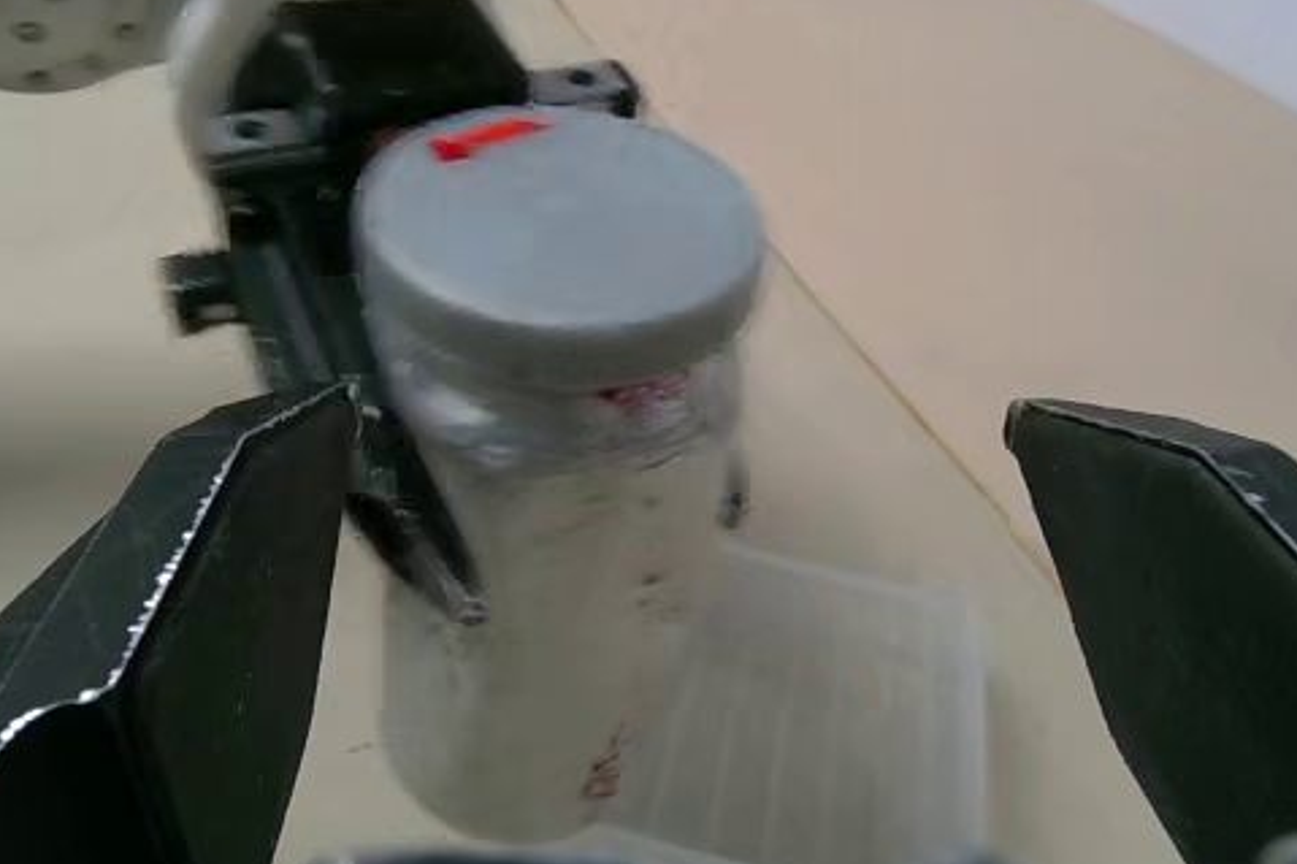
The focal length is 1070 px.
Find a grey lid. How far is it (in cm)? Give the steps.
Location: (580, 253)
Edges: (358, 249), (762, 249)
Apparent span = 762 - 358 = 404 px
Real span: about 4.6 cm
Distance = focal length * real span / apparent span = 1070 * 4.6 / 404 = 12.2 cm
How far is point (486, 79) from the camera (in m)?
0.177
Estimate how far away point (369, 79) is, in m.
0.172
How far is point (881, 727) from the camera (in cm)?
28.2
